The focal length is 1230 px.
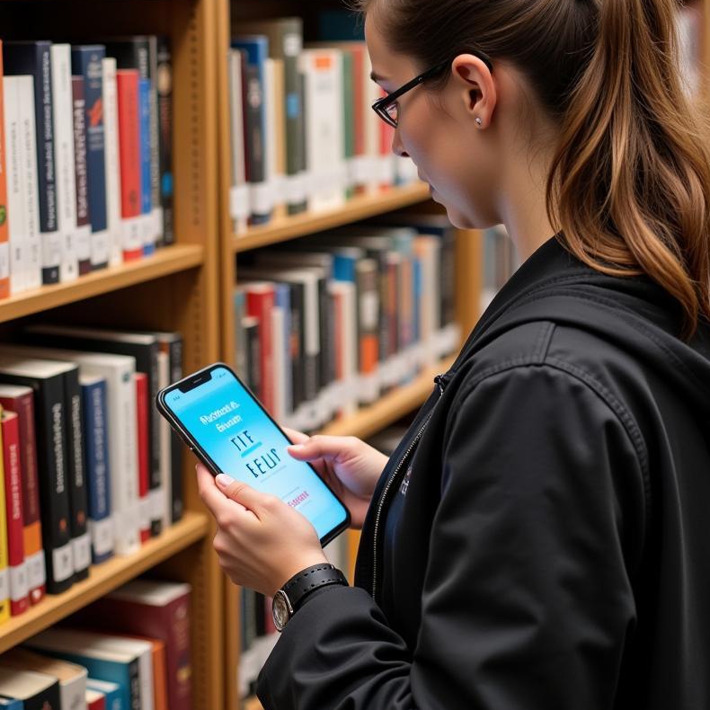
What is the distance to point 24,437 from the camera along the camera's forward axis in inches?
58.8

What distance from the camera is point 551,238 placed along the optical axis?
100cm

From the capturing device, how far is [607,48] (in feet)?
3.27

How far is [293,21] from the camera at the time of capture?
2001 millimetres

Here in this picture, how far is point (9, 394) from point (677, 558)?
2.86 ft

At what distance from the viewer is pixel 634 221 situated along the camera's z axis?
963 millimetres

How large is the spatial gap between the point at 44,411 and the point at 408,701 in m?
0.77

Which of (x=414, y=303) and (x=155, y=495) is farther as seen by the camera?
(x=414, y=303)

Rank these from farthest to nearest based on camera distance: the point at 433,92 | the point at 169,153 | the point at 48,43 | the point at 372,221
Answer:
the point at 372,221 > the point at 169,153 > the point at 48,43 > the point at 433,92

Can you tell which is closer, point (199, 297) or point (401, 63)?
point (401, 63)

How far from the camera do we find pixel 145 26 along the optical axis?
5.66 feet

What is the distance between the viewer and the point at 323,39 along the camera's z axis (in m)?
2.38

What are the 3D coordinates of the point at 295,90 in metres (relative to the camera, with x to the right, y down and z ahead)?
(-0.10, -0.43, 1.99)

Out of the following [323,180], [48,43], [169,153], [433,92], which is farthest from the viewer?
[323,180]

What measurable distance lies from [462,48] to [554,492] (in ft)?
1.33

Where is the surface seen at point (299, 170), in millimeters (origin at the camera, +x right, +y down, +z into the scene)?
(-91, -305, 2023)

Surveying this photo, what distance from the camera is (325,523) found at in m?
1.34

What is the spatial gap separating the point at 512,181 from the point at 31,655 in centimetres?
102

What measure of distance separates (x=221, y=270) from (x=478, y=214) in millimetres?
764

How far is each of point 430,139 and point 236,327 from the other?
87cm

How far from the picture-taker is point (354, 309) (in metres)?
2.23

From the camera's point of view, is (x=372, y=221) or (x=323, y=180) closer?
(x=323, y=180)

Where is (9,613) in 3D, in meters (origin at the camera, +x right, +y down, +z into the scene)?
(-0.42, 0.31, 1.50)
